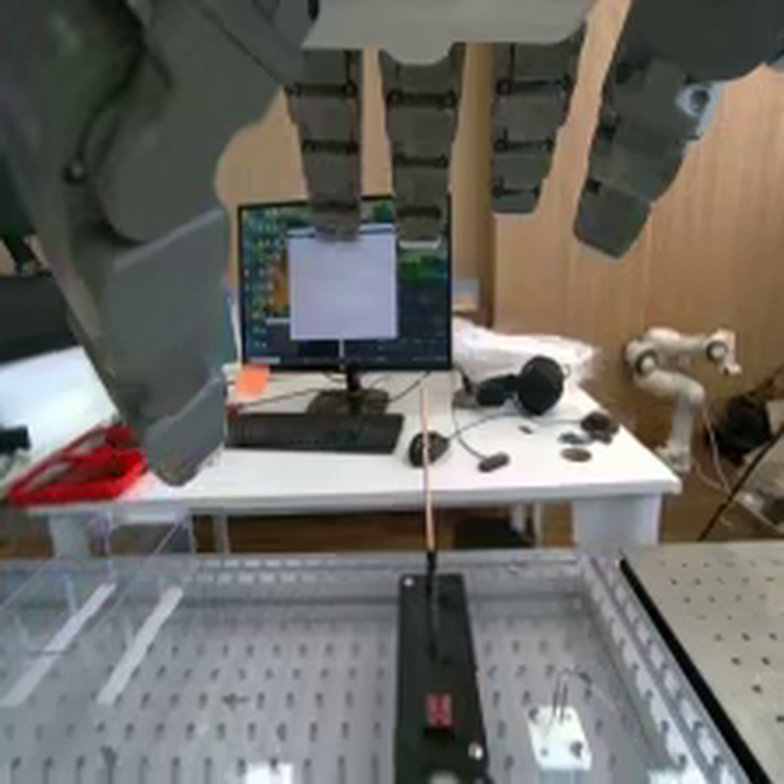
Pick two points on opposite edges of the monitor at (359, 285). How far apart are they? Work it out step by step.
True span: about 52.7 cm
Opposite edges: (243, 285), (449, 285)
Apparent span = 449 - 243 = 206 px
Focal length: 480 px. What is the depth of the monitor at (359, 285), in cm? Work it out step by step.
Distance = focal length * true span / apparent span = 480 * 52.7 / 206 = 122.8 cm
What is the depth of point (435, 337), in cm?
115.8
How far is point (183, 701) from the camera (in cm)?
40.2
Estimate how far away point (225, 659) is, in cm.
44.0
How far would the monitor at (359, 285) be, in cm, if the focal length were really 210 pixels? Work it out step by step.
Distance = focal length * true span / apparent span = 210 * 52.7 / 206 = 53.7 cm
